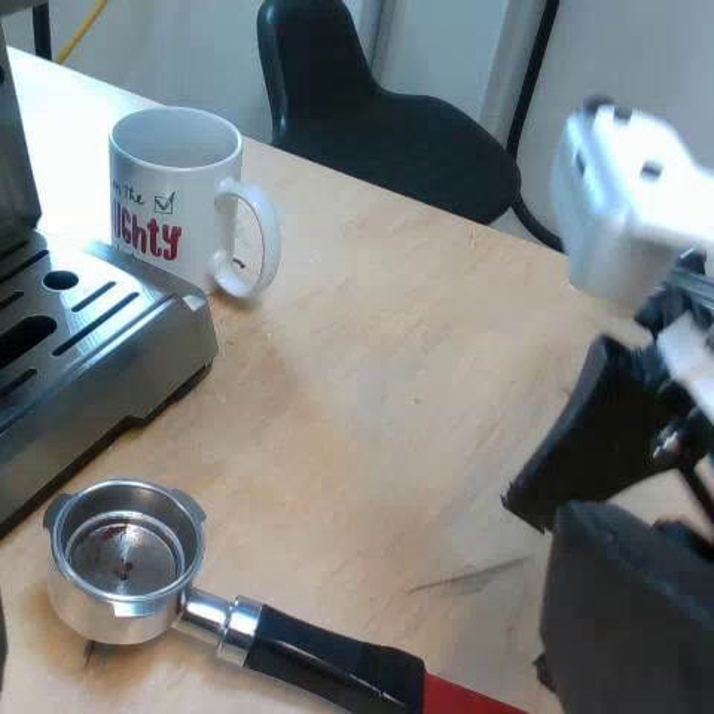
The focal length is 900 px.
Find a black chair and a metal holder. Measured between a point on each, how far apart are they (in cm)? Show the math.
Black chair: pixel (387, 104), depth ≈ 123.8 cm
Metal holder: pixel (125, 558), depth ≈ 36.7 cm
Gap across the image ≈ 50.8 cm
Depth gap = 123.8 − 36.7 = 87.1 cm
Straight-line distance = √(gap across the image² + depth gap²) = √(50.8² + 87.1²) = 100.8 cm
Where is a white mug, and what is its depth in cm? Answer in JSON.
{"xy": [176, 201], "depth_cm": 52.6}
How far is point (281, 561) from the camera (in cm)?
42.9
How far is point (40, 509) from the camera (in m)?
0.440
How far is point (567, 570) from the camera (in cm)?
11.3
